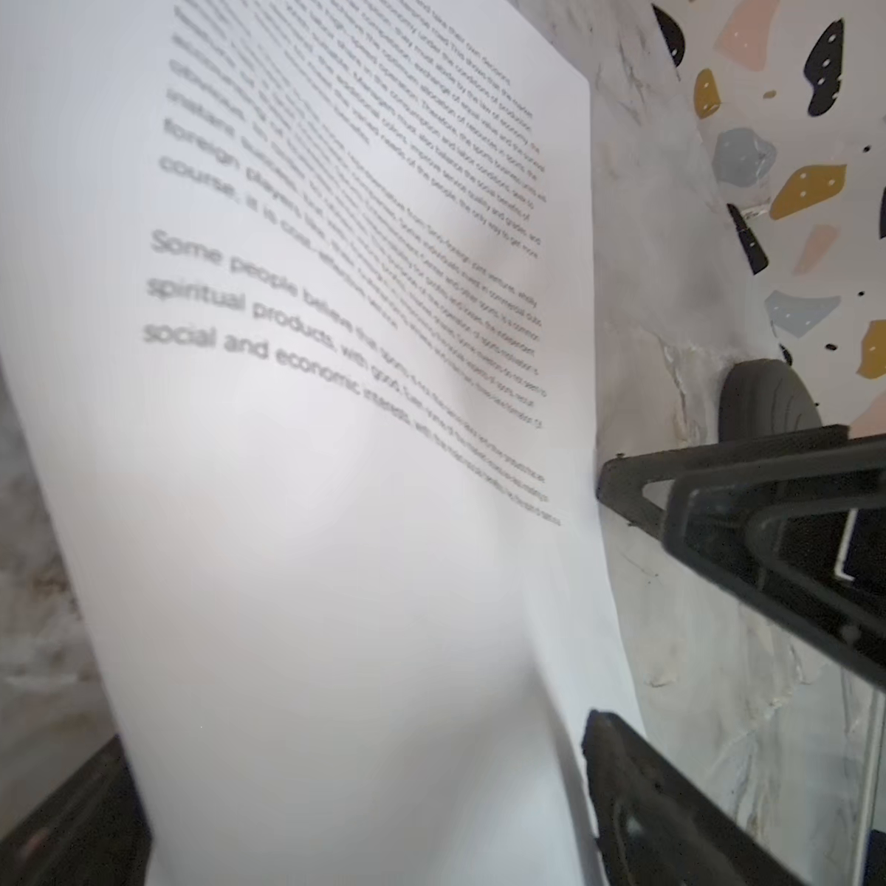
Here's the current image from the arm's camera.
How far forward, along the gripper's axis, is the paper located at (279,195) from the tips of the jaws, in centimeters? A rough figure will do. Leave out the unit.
7
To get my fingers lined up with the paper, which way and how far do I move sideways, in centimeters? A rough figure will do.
2 left
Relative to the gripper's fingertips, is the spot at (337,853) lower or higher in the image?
lower
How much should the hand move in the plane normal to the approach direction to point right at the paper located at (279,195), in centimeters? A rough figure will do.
2 left, 9 up
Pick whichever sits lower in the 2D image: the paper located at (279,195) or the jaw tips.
the jaw tips
